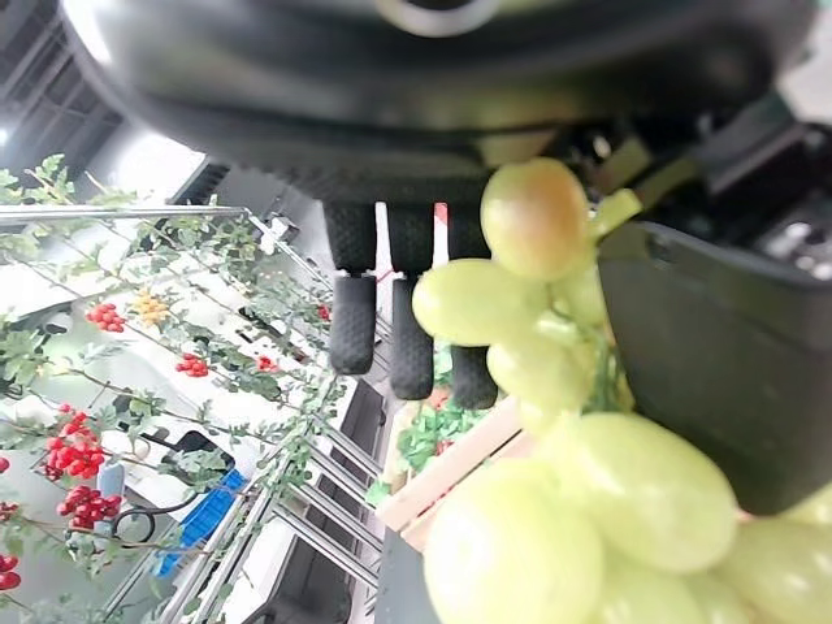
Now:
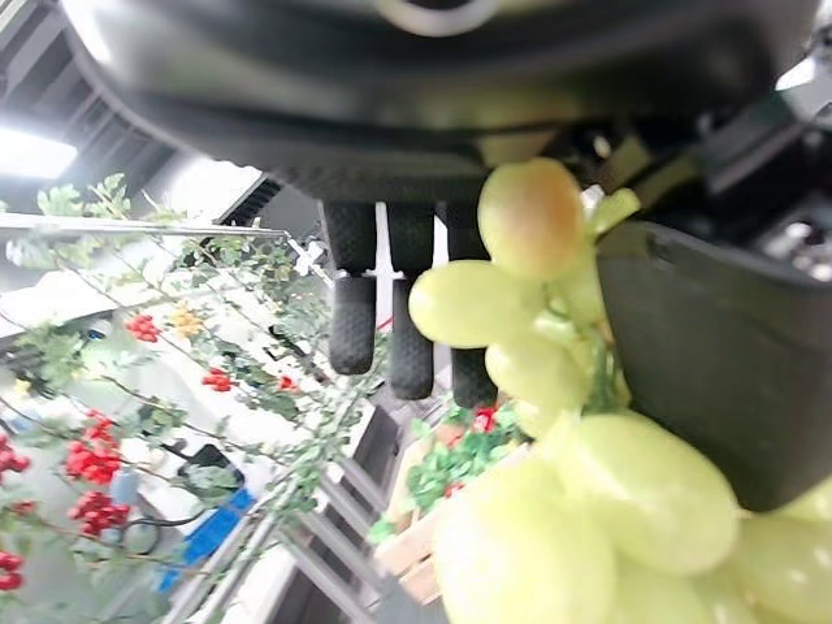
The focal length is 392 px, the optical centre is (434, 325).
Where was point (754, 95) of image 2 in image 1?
on the gripper
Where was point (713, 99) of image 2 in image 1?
on the gripper
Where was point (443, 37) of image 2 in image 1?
on the gripper
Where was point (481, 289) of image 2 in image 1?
moved
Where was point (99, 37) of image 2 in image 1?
on the gripper
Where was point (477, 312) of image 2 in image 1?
moved
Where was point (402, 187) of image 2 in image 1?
on the gripper
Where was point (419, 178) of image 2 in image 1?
on the gripper
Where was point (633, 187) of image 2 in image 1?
on the gripper
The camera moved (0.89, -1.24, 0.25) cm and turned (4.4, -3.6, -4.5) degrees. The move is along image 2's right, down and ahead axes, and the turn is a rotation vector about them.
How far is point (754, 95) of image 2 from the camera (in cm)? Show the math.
In image 1: it moves with the camera, so can't triangulate
Estimated depth: about 4.9 cm
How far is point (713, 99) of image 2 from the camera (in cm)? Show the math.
In image 1: it moves with the camera, so can't triangulate
Estimated depth: about 4.9 cm
